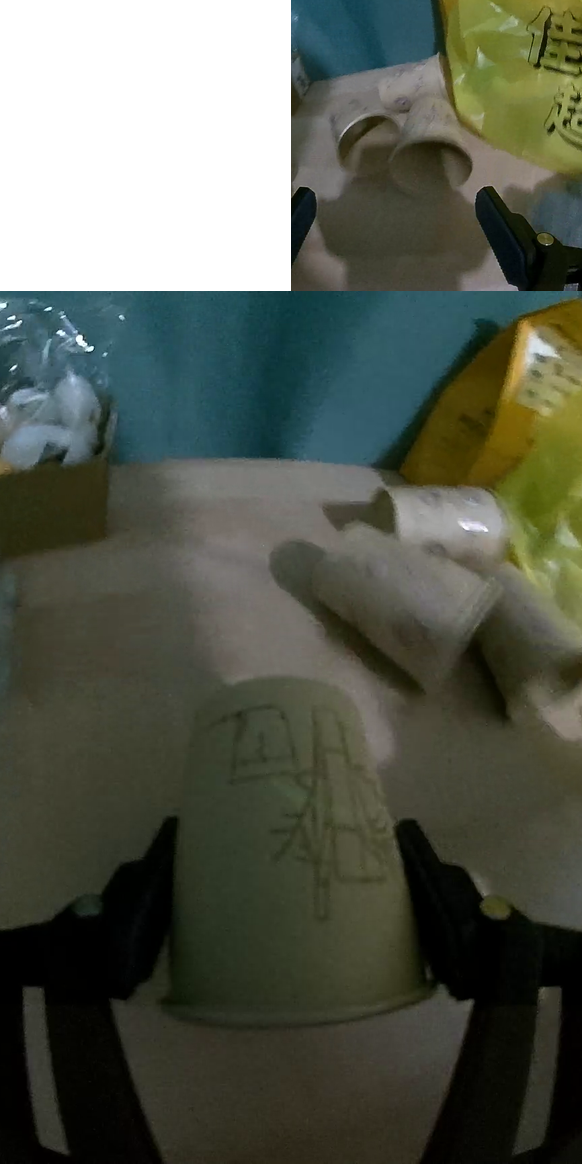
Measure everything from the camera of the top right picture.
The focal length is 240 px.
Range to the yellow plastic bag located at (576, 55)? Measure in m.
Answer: 0.184
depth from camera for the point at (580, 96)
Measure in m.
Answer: 0.189
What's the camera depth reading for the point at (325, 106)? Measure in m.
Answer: 0.368
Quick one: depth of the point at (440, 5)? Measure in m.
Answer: 0.336
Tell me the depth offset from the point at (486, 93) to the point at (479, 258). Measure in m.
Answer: -0.070
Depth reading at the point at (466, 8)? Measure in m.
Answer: 0.207
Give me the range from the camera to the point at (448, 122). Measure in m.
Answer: 0.213
